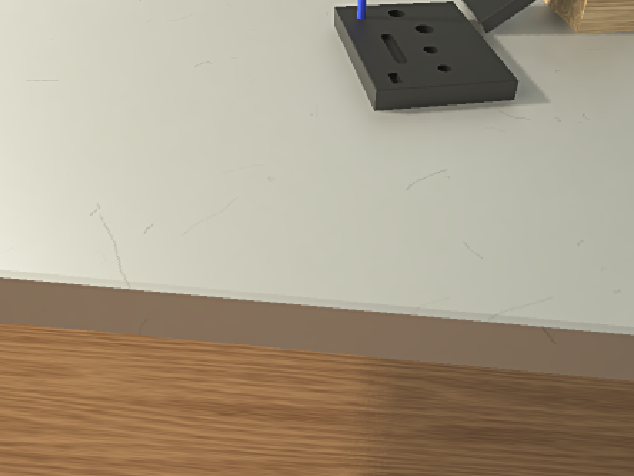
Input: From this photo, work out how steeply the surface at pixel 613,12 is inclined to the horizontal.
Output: 90 deg
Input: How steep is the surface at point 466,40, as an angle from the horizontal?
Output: 0 deg
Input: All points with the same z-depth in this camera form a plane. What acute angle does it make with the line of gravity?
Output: 43 deg
